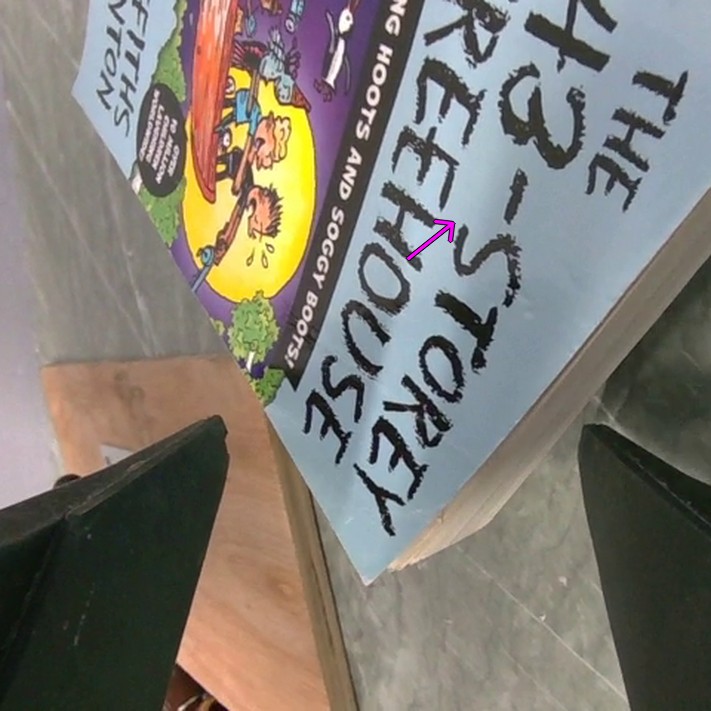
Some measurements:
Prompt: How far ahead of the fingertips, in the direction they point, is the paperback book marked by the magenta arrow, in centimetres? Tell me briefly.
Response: 0.9 centimeters or so.

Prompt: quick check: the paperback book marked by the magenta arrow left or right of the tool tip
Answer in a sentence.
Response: That's right.

